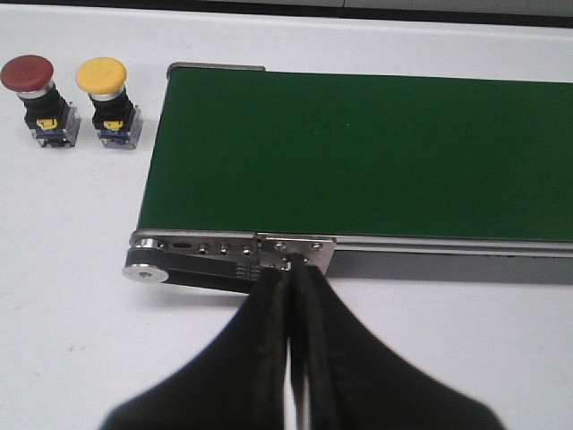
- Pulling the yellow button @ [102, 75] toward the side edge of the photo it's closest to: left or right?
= left
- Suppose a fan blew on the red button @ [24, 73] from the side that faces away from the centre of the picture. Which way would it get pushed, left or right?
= right
